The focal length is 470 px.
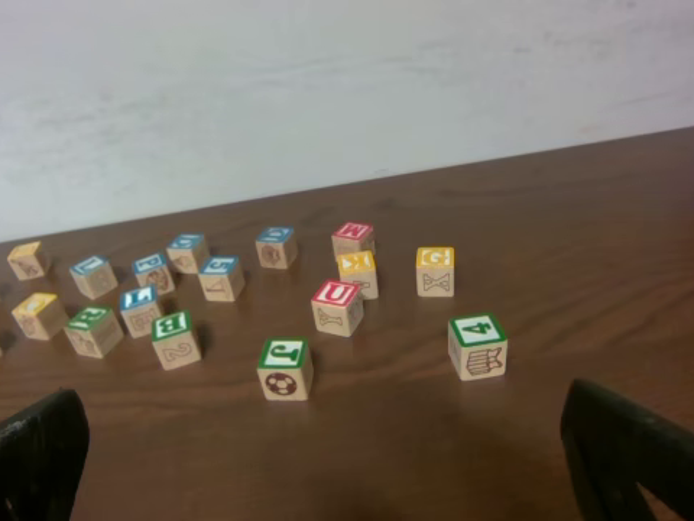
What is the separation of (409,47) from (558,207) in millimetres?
246

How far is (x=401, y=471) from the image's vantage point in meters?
0.269

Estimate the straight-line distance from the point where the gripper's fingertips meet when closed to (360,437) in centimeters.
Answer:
20.9

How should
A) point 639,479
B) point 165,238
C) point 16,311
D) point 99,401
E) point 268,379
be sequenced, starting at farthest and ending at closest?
point 165,238 > point 16,311 > point 99,401 > point 268,379 > point 639,479

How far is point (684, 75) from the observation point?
0.606 metres

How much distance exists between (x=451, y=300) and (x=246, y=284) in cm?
19.2

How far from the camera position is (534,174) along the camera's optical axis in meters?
0.581

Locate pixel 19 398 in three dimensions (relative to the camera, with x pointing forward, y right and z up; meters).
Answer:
(0.347, -0.256, -0.108)

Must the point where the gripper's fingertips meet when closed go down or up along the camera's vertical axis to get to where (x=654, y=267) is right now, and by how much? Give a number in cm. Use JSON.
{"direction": "up", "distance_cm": 2.9}

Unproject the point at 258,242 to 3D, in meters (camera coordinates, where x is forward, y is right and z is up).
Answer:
(0.454, -0.088, 0.018)

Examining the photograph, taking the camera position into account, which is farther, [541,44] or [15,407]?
[541,44]

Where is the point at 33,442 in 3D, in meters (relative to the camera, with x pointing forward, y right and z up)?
(0.074, -0.052, -0.030)

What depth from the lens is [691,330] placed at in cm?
33.9

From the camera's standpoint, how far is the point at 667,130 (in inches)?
25.40

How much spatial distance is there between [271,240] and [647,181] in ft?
1.362

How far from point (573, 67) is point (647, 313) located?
14.04 inches

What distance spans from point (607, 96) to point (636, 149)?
0.076 m

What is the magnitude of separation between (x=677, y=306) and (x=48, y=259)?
620 mm

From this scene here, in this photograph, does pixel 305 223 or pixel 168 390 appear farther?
pixel 305 223

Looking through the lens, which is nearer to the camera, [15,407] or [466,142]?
[15,407]

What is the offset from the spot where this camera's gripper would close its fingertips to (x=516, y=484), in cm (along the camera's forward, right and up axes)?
(16.2, 9.7, -8.5)

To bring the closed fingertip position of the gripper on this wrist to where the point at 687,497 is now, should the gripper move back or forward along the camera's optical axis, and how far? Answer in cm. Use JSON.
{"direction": "back", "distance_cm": 2.9}

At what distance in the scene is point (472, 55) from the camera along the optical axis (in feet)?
1.836

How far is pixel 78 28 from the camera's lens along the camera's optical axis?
19.38 inches

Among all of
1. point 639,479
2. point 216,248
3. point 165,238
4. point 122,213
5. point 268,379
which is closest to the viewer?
point 639,479

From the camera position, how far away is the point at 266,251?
45.6 centimetres

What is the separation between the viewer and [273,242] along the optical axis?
450 millimetres
